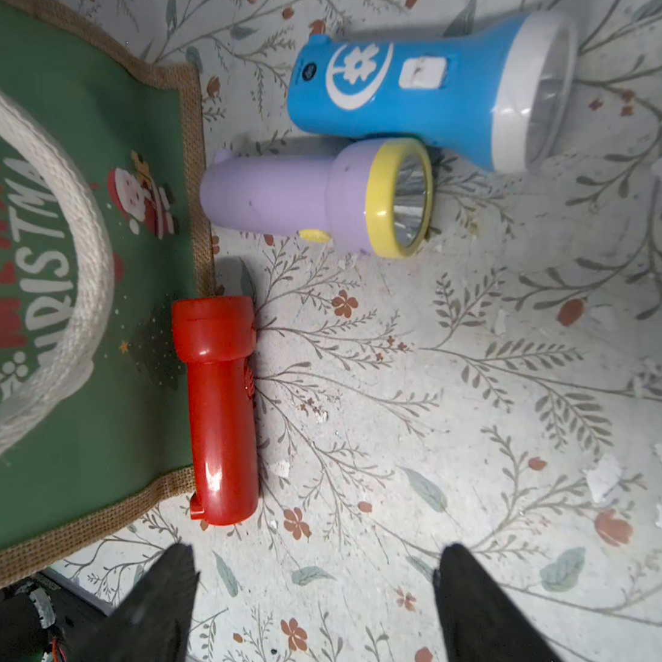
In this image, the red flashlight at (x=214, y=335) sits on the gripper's left.
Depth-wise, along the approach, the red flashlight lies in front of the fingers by 0.129 metres.
